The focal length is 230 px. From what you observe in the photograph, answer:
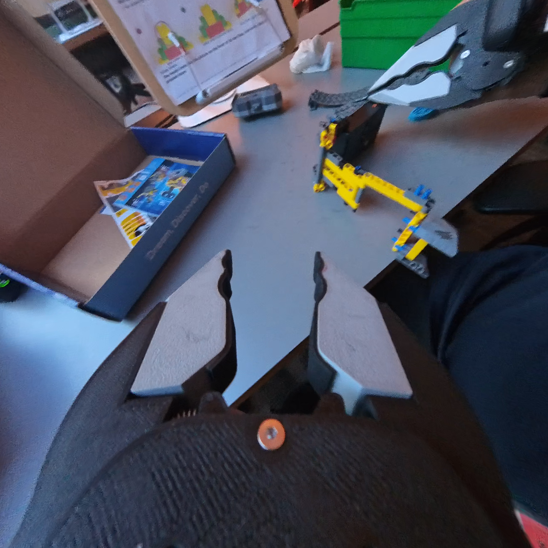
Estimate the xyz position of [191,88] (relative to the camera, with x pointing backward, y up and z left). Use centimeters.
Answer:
(-41.7, 33.6, 14.9)

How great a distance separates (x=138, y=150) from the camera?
47.4 centimetres

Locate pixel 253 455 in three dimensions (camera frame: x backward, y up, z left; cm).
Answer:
(-4.7, -3.7, 0.4)

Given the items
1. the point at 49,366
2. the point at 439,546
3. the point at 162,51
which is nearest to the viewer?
the point at 439,546

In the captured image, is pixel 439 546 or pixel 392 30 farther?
pixel 392 30

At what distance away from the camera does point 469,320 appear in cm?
28.2

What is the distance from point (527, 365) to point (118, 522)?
1.005 ft

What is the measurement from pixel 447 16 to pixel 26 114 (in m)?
0.59

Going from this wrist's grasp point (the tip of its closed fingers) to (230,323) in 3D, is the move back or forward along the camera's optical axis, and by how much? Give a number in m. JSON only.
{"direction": "back", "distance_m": 0.069}

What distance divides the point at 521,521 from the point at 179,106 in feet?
2.23

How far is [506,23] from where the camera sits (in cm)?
17.5

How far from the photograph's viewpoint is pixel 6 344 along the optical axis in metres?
0.32

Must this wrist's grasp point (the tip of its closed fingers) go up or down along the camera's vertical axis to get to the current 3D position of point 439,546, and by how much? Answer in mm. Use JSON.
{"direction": "down", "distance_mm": 59}

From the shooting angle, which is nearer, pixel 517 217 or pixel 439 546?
pixel 439 546

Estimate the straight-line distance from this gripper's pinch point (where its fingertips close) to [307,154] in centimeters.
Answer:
31.8

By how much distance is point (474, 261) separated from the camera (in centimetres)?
33.1

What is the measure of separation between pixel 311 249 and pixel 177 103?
37.1 centimetres

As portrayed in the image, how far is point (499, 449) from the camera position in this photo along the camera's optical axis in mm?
207

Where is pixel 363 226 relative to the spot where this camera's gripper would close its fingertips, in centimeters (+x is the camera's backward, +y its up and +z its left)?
(-15.3, 4.8, -11.9)

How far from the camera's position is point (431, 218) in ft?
0.79

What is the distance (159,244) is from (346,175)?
0.851ft

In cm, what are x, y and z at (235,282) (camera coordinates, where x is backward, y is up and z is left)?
(-30.1, -1.1, 5.0)

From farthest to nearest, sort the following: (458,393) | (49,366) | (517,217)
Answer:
1. (517,217)
2. (49,366)
3. (458,393)

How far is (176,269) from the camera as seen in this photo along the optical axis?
331 mm

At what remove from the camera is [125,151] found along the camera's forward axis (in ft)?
1.49

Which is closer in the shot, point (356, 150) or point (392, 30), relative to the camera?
point (356, 150)

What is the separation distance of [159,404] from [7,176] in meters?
0.50
